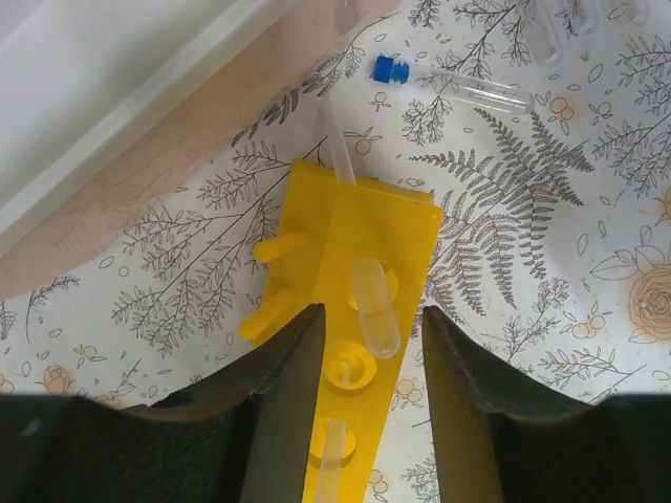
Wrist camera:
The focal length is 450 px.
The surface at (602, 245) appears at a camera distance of 0.234 m.
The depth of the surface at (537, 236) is 0.239 m.
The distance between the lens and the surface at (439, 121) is 0.238 m.
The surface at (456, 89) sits 0.235 m from the camera.
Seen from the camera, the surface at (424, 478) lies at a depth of 0.267 m.
